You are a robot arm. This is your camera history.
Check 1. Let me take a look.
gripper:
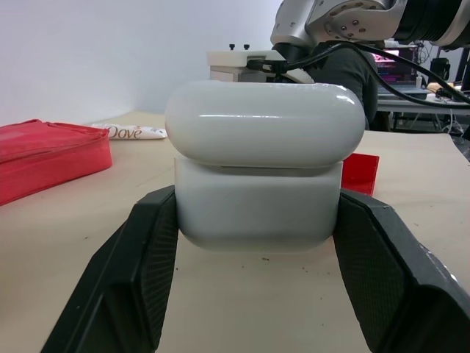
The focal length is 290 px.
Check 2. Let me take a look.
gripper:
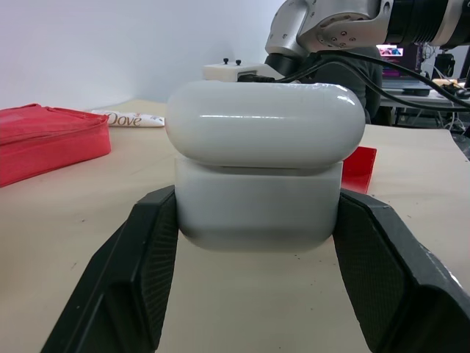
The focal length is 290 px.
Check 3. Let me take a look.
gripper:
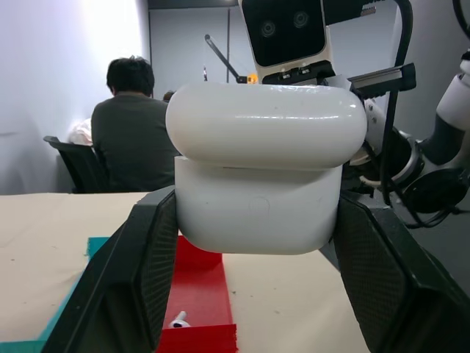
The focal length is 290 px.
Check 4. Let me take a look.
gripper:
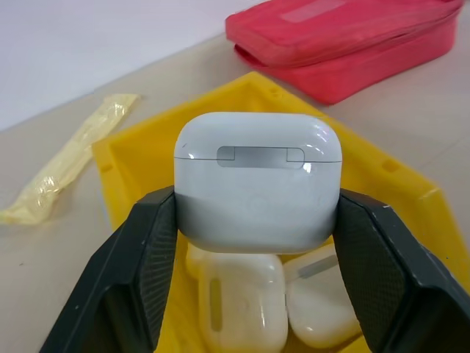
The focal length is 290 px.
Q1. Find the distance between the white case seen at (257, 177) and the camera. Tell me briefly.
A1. Roughly 86 millimeters from the viewpoint.

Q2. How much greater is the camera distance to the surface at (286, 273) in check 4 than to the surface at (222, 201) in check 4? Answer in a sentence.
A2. The surface at (286, 273) in check 4 is farther by 83 millimeters.

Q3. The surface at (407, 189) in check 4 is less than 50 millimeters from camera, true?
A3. no

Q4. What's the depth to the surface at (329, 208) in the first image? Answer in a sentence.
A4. It's roughly 82 millimeters from the lens.

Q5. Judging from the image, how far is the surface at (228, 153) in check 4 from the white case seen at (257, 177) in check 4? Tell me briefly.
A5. About 11 millimeters.

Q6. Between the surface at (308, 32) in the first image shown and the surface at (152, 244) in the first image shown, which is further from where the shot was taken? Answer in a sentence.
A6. The surface at (308, 32) in the first image shown sits farther back.

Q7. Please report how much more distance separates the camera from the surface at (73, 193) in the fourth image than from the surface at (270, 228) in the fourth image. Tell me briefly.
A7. 227 millimeters more distance.

